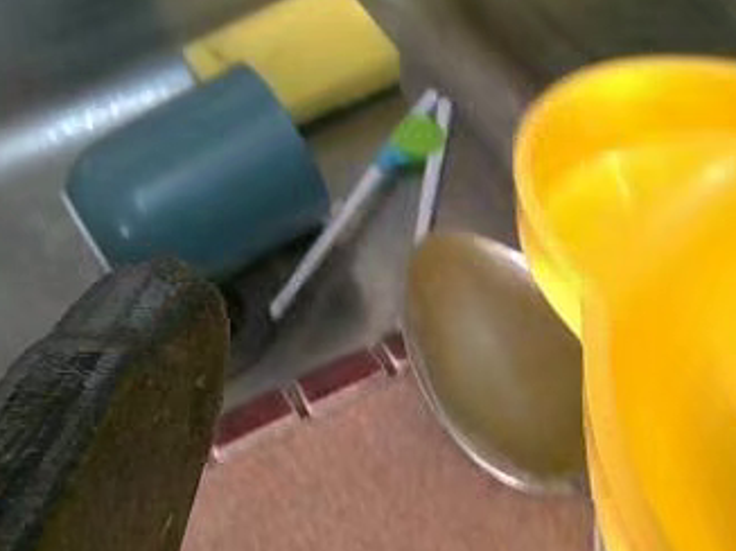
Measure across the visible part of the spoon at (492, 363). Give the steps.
Physical size ≈ 4.4 cm
Edge pixels: (489, 241), (495, 478)
Size in the image = √((495 − 489)² + (478 − 241)²) = 237 px
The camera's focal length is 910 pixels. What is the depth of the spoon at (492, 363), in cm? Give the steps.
Distance from the camera = focal length × physical size ÷ size in the image = 910 × 4.4 ÷ 237 = 16.9 cm
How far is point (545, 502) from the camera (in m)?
0.16
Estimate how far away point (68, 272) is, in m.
0.42
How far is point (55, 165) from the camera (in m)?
0.45
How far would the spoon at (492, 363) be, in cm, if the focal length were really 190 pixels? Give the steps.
Distance from the camera = focal length × physical size ÷ size in the image = 190 × 4.4 ÷ 237 = 3.5 cm
